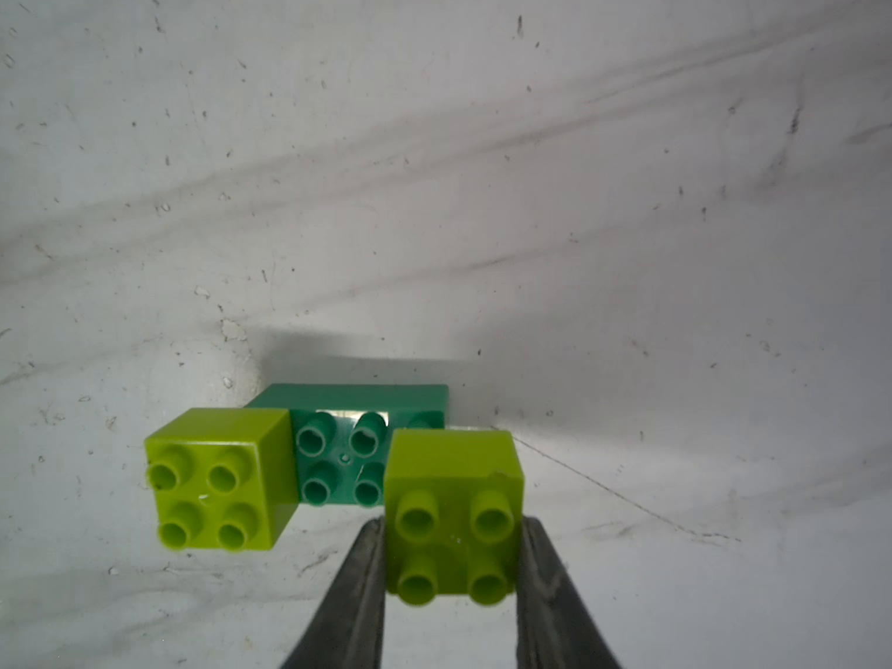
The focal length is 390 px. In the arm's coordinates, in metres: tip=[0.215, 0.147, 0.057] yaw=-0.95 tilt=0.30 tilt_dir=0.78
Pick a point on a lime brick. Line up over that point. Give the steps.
Lime brick: at (452, 478)
Where the gripper would land: (458, 541)
Gap right in the image ≈ 0.000 m
Gap up in the image ≈ 0.020 m
Image right, in the arm's axes = (cos(yaw), sin(yaw)) = (cos(-0.95), sin(-0.95)) = (0.582, -0.813)
Image up, in the arm's axes = (-sin(yaw), cos(yaw)) = (0.813, 0.582)
Move = gap right * image right + gap up * image up = 0.000 * (0.582, -0.813) + 0.020 * (0.813, 0.582) = (0.016, 0.012) m
Goal = tip + move = (0.215, 0.147) + (0.016, 0.012) = (0.231, 0.159) m
Length of the move = sqrt(0.016^2 + 0.012^2) = 0.02000 m
Already lined up (within 0.02 m)? 0.02000 >= 0.02, so no
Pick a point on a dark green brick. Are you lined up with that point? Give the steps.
Dark green brick: at (332, 472)
Where the gripper would land: (458, 541)
Gap right in the image ≈ -0.040 m
Gap up in the image ≈ 0.001 m
Image right, in the arm's axes = (cos(yaw), sin(yaw)) = (cos(-0.95), sin(-0.95)) = (0.582, -0.813)
Image up, in the arm's axes = (-sin(yaw), cos(yaw)) = (0.813, 0.582)
Move = gap right * image right + gap up * image up = -0.040 * (0.582, -0.813) + 0.001 * (0.813, 0.582) = (-0.022, 0.033) m
Goal = tip + move = (0.215, 0.147) + (-0.022, 0.033) = (0.193, 0.180) m
Length of the move = sqrt((-0.022)^2 + 0.033^2) = 0.040 m
Lined up (within 0.02 m)? 0.040 >= 0.02, so no
